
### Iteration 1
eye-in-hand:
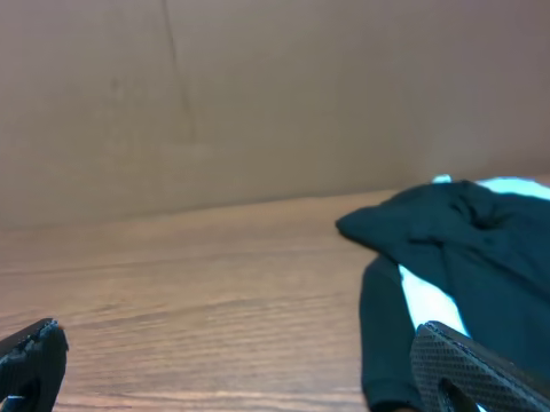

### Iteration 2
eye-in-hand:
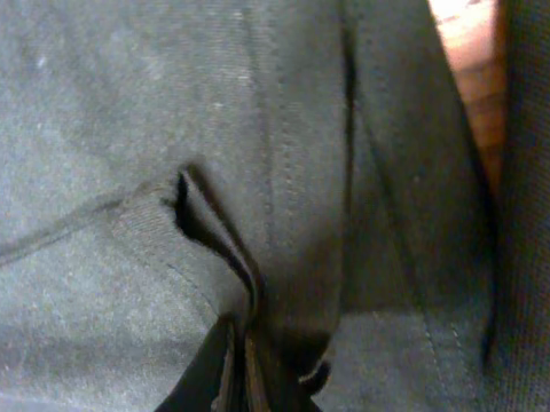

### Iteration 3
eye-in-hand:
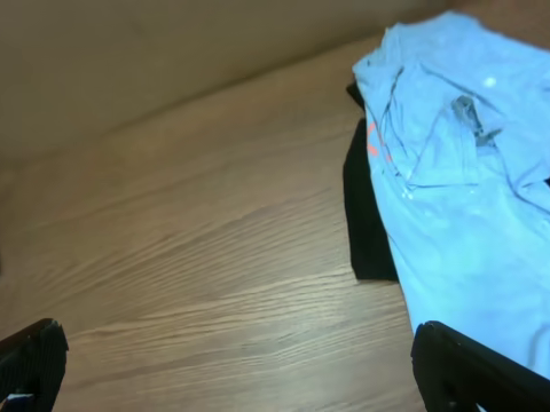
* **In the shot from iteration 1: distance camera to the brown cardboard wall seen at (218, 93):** 56 cm
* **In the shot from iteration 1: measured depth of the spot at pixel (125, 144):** 59 cm
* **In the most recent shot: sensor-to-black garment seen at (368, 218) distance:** 55 cm
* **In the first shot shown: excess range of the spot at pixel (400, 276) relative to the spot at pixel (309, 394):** 11 cm
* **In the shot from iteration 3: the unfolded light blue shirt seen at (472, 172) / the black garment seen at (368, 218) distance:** 15 cm
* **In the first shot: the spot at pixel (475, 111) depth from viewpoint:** 58 cm
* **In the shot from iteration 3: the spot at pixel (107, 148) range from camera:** 70 cm
